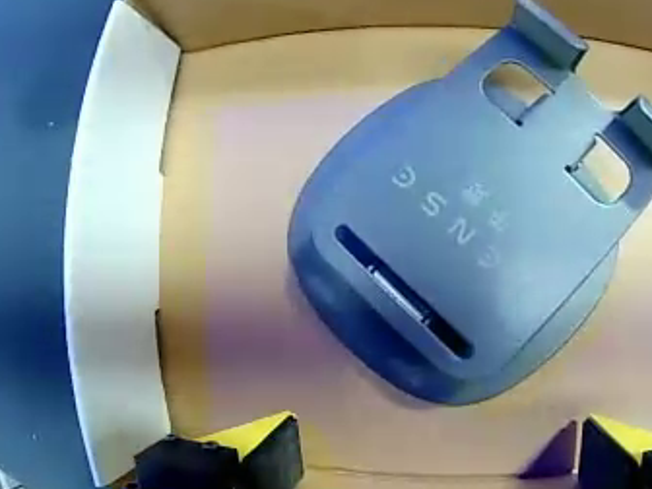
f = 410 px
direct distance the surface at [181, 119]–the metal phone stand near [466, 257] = 9.9 cm.
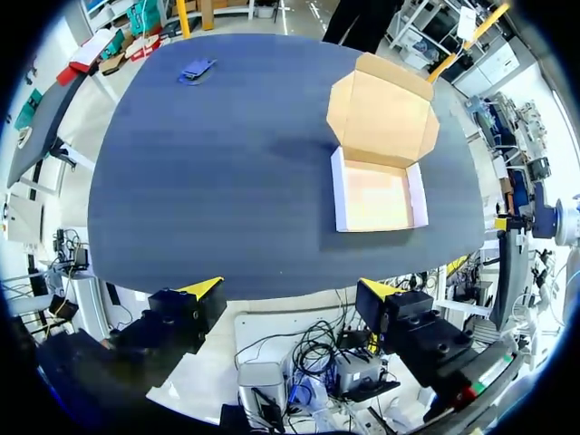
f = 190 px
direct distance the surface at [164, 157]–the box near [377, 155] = 40.3 cm.
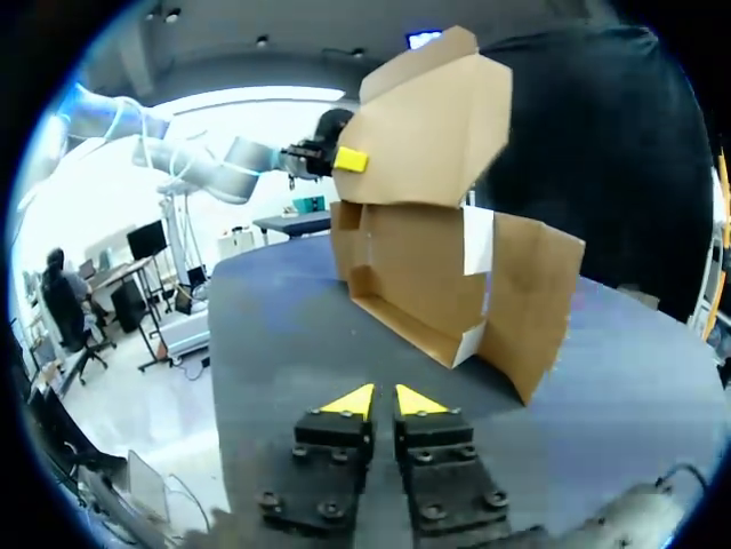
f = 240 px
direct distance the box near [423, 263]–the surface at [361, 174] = 12.2 cm.
